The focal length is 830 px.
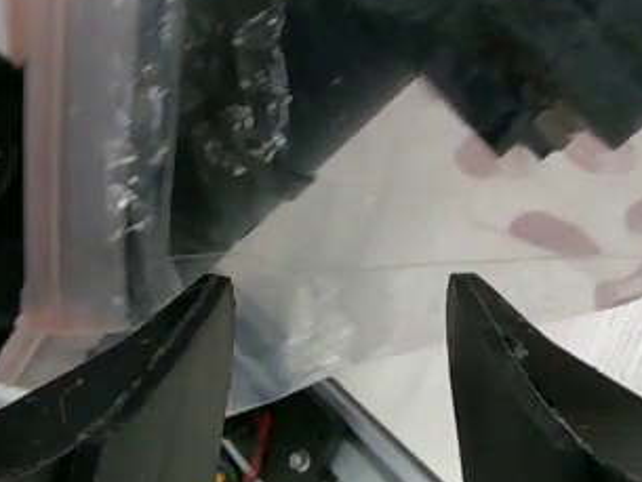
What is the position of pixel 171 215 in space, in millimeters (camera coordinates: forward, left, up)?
(159, 28, 5)

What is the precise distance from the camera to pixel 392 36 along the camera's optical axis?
0.491 feet

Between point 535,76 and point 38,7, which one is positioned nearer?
point 38,7

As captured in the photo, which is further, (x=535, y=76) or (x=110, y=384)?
(x=535, y=76)

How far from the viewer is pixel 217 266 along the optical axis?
0.177 metres

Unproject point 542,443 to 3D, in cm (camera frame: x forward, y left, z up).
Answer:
(8.0, -2.1, -1.9)

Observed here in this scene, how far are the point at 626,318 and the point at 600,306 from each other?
0.051 feet

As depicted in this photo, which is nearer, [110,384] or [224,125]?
[110,384]

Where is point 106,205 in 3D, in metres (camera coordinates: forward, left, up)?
(0.144, 0.037, 0.006)

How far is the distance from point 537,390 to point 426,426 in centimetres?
40.5

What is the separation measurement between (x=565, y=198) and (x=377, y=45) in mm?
291

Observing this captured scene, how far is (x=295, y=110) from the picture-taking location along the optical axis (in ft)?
0.521

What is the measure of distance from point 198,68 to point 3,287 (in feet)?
0.169

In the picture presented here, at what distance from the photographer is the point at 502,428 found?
0.097 metres

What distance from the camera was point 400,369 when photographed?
0.513m

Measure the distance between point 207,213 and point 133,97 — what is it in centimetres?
3.4

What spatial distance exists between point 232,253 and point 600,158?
11.18 inches

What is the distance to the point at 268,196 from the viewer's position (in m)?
0.171

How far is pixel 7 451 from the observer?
73 millimetres

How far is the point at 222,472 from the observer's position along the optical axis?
610mm

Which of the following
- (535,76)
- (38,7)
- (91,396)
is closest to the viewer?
(91,396)

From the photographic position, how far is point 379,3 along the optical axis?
0.143 meters

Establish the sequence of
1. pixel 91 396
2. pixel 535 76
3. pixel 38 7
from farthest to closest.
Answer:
pixel 535 76, pixel 38 7, pixel 91 396
